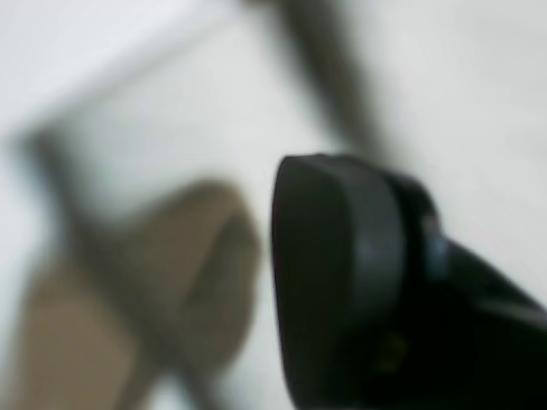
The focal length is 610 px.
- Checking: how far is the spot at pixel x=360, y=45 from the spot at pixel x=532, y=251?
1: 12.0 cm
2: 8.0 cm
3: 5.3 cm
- 2
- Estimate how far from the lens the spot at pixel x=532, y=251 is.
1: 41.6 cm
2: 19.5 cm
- 2
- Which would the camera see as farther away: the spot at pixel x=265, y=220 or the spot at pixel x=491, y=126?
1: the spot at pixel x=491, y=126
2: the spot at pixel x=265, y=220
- 1
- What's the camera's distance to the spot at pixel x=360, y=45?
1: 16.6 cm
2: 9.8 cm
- 1
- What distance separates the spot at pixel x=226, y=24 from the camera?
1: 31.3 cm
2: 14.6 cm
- 2
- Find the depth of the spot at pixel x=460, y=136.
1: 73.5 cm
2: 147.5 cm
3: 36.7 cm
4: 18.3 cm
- 4
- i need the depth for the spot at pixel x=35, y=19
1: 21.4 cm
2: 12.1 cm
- 2
